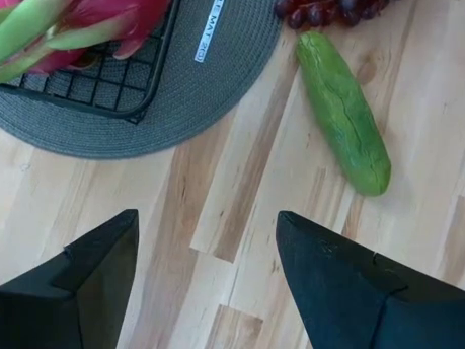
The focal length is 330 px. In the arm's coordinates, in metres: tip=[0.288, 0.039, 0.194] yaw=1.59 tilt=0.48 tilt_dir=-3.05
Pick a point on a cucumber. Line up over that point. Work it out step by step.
Cucumber: pixel (336, 96)
Where the gripper would land: (204, 217)
Offset right in the image ≈ 0.116 m
Offset up in the image ≈ 0.105 m
Image right, in the arm's axes = (cos(yaw), sin(yaw)) = (cos(1.59), sin(1.59)) = (-0.019, 1.000)
Image up, in the arm's axes = (-sin(yaw), cos(yaw)) = (-1.000, -0.019)
Move = offset right · image right + offset up · image up = 0.116 · (-0.019, 1.000) + 0.105 · (-1.000, -0.019) = (-0.107, 0.114) m
Goal = tip + move = (0.288, 0.039) + (-0.107, 0.114) = (0.181, 0.153) m
Length of the move = √((-0.107)² + 0.114²) = 0.156 m
Lined up before moving (within 0.02 m)? 0.156 ≥ 0.02, so no
